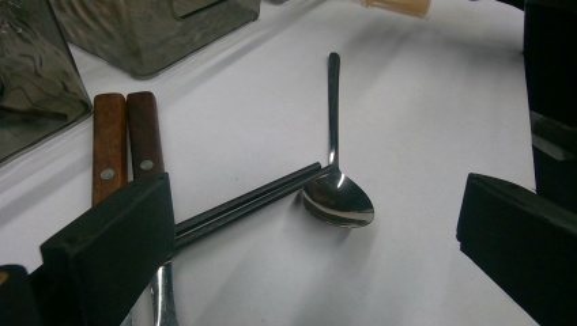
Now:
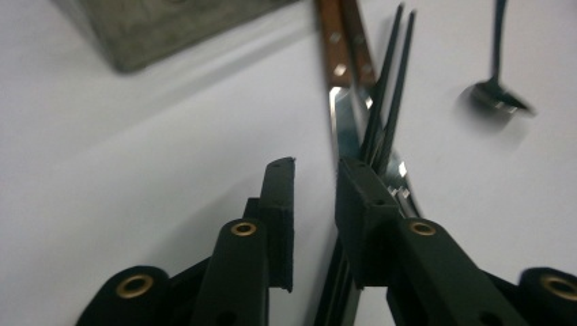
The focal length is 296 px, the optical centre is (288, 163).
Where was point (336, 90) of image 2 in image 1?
hidden
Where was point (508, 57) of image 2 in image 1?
[347, 133]
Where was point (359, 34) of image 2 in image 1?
[150, 156]
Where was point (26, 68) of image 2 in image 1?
out of view
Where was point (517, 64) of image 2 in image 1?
[358, 138]
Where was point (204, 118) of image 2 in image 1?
out of view
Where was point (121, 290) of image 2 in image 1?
on the gripper
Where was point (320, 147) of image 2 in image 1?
out of view
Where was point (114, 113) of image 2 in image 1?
out of view
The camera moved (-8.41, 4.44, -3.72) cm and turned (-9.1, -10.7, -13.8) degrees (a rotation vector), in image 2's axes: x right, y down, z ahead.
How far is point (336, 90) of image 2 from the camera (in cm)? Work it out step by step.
In image 1: hidden, so can't triangulate
Depth by eye: about 17.4 cm
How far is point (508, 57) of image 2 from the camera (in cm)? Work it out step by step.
In image 1: (347, 133)
Lens distortion: small
With the camera's turn undone = (347, 133) rotated by (9.1, 10.7, 13.8) degrees = (421, 105)
Parallax in x = 421 - 508 = -87 px
Pixels from centre = 421 - 288 = 133 px
Depth = (focal length * move right - pixels from centre * move ahead) / parallax = (296 * (-8.41) - 133 * (-3.72)) / (-87) = (-2489.36 - (-494.76)) / (-87) = -1994.6 / (-87) = 22.9 cm
